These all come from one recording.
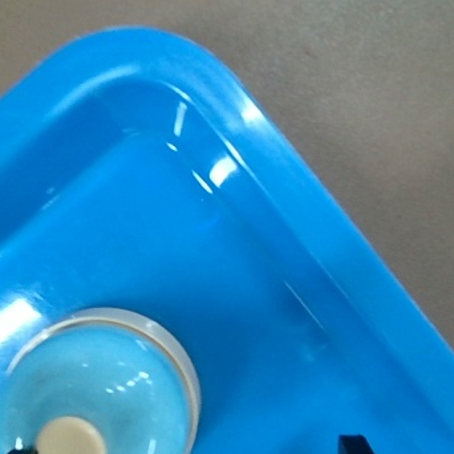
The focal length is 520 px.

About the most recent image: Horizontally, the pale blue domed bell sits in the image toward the left.
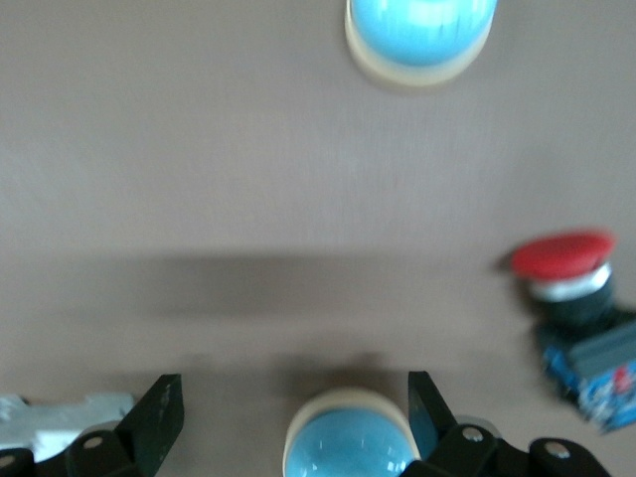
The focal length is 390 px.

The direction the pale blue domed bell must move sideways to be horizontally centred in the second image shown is left.
